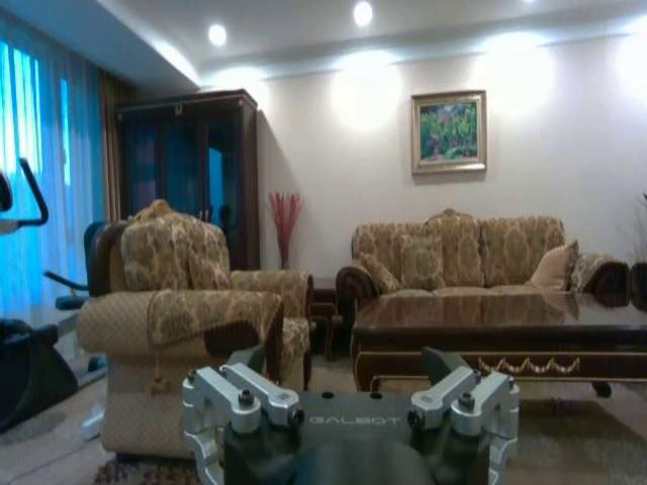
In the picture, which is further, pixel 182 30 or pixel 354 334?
pixel 182 30

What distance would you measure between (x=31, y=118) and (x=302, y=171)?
2.60m

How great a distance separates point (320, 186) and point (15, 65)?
2.92 m

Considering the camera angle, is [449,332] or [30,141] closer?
[449,332]

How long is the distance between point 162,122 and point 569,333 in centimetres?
395.6

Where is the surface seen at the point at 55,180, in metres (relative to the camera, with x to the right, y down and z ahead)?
(-2.725, -0.464, 3.205)

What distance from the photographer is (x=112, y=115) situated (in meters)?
3.71

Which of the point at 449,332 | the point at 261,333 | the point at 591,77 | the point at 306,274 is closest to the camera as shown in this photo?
the point at 261,333

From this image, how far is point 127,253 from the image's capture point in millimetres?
1664

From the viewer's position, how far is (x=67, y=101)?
3311 millimetres

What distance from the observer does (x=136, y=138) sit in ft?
12.29

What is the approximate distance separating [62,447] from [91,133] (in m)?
2.75

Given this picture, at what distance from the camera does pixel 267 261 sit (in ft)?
12.61

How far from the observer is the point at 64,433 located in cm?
193.7

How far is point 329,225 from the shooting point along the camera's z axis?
373.7 centimetres

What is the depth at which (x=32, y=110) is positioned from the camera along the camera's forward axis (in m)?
3.00

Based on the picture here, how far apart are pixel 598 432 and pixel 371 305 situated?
1.34m

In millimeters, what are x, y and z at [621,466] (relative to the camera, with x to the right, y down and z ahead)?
(1370, 789, 1511)

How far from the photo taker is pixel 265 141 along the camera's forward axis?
151.32 inches

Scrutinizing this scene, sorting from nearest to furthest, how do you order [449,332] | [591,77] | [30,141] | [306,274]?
[449,332]
[306,274]
[30,141]
[591,77]

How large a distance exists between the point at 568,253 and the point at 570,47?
178.3cm

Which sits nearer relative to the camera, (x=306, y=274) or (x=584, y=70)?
(x=306, y=274)

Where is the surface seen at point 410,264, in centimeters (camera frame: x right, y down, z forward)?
(79.5, 15.3, 314.5)
